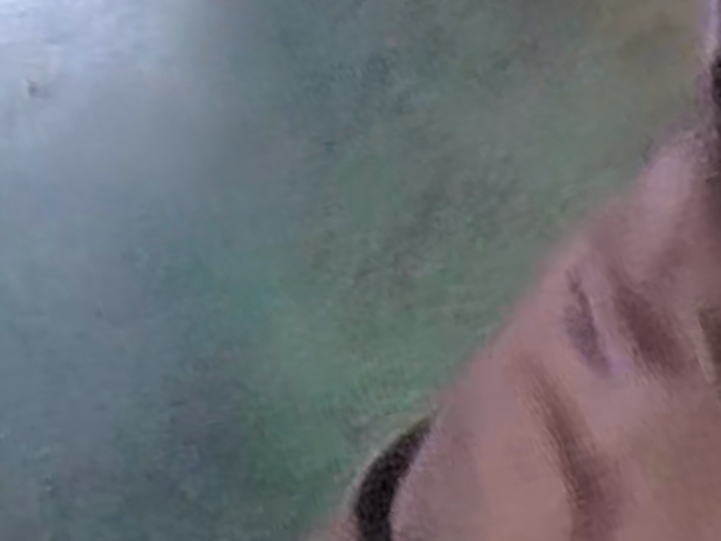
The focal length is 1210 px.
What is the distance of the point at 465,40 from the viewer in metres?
0.471

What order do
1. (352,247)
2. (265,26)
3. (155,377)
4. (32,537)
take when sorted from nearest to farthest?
(32,537)
(155,377)
(352,247)
(265,26)

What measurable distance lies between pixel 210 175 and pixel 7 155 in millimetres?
67

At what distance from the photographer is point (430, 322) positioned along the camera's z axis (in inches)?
14.76

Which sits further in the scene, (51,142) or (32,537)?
(51,142)

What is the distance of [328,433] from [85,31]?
7.64 inches

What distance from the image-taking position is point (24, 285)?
36.1 cm

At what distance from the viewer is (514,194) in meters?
0.414

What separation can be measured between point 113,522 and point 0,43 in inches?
7.93

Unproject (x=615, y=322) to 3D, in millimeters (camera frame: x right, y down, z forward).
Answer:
(40, 8, 190)

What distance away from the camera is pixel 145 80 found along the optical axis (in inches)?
16.88

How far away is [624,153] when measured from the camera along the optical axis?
0.429 meters

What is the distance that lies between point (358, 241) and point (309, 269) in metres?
0.020

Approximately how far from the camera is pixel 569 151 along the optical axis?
0.432m

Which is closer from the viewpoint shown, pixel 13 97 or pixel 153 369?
pixel 153 369

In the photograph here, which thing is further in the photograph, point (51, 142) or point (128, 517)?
point (51, 142)

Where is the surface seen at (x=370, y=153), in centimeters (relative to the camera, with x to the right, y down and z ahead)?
(0.3, -4.1, 42.2)

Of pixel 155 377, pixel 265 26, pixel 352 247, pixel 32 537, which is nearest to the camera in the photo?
pixel 32 537

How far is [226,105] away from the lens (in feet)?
1.408

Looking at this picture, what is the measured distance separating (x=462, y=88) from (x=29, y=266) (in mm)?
177

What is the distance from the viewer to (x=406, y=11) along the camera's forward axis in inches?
19.00

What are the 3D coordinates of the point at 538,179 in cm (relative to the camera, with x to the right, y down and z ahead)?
(6.2, -3.2, 42.2)

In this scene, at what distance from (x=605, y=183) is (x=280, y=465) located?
0.162 m
